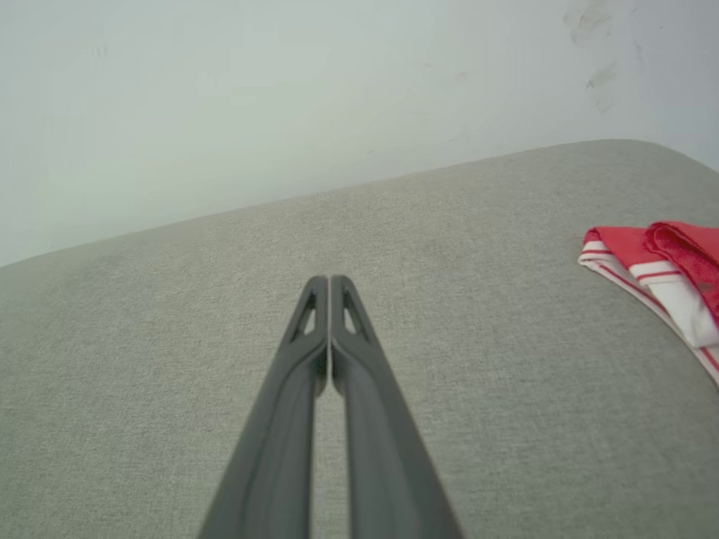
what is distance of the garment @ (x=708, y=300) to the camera Around 213mm
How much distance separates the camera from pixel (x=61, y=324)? Around 350mm
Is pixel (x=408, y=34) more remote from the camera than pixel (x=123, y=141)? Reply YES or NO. NO
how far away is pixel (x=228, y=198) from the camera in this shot Around 697mm
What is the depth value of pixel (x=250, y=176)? Around 671mm
